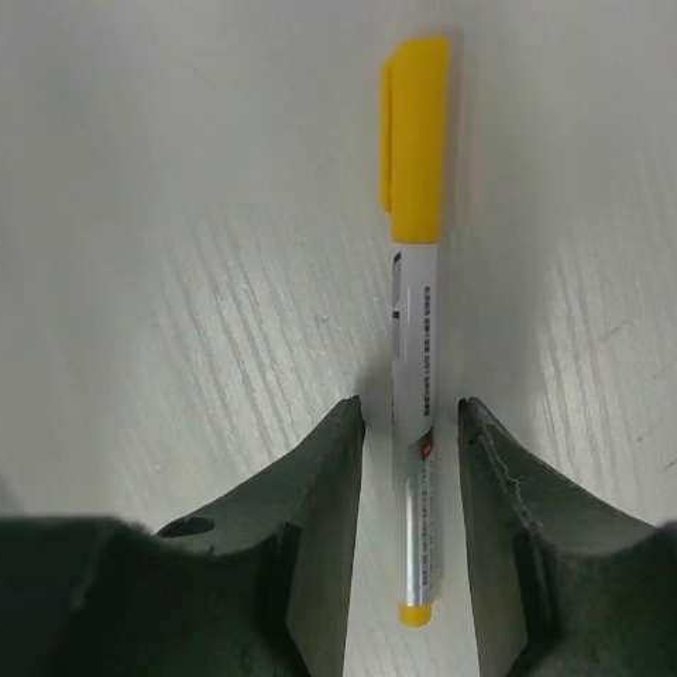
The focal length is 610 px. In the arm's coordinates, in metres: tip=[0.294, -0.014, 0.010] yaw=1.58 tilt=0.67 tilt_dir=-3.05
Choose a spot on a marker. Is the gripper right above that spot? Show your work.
Marker: pixel (416, 66)
Going straight down, the gripper lands at: (409, 409)
Gap right in the image ≈ 0.003 m
Gap up in the image ≈ 0.077 m
Image right, in the arm's axes = (cos(yaw), sin(yaw)) = (cos(1.58), sin(1.58)) = (-0.009, 1.000)
Image up, in the arm's axes = (-sin(yaw), cos(yaw)) = (-1.000, -0.009)
Move = gap right × image right + gap up × image up = 0.003 × (-0.009, 1.000) + 0.077 × (-1.000, -0.009) = (-0.077, 0.002) m
Target = tip + move = (0.294, -0.014) + (-0.077, 0.002) = (0.217, -0.012) m
Distance to move = √((-0.077)² + 0.002²) = 0.077 m
Lined up (within 0.02 m)? 0.077 ≥ 0.02, so no
